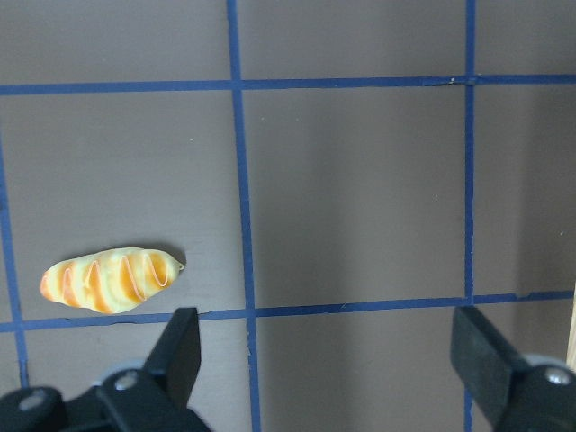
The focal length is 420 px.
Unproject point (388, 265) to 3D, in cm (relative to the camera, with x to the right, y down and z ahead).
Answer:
(10.0, 5.4, 45.4)

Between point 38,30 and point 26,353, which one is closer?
point 38,30

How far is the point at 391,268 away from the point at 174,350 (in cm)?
36.7

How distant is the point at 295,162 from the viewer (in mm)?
436

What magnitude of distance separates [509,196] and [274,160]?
0.840ft

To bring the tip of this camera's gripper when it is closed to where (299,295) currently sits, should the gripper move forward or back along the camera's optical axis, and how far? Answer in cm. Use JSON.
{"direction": "forward", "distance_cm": 29.2}

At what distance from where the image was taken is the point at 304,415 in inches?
18.34

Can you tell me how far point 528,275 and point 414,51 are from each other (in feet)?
0.898

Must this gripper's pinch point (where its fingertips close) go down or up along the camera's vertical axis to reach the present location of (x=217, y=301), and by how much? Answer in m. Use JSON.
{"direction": "down", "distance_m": 0.053}

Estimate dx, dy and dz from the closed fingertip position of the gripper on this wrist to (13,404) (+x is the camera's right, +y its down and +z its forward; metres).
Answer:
(-0.072, 0.002, -0.069)

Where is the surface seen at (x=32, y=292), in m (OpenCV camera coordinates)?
(-0.271, 0.080, 0.432)

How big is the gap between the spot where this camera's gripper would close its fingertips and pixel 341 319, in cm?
31.0

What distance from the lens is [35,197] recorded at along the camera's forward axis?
423 millimetres

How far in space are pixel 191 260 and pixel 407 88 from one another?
287 mm

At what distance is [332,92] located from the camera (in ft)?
1.414

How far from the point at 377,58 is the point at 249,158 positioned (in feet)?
0.545

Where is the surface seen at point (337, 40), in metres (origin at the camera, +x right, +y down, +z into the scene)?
(0.043, -0.176, 0.426)

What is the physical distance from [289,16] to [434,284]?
0.319m

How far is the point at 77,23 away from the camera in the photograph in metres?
0.408

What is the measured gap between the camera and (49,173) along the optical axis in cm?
42.1

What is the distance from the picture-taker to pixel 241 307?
0.448 meters

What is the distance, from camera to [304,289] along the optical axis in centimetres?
45.1

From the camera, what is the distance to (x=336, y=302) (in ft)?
1.492

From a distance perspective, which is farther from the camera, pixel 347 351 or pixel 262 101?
pixel 347 351
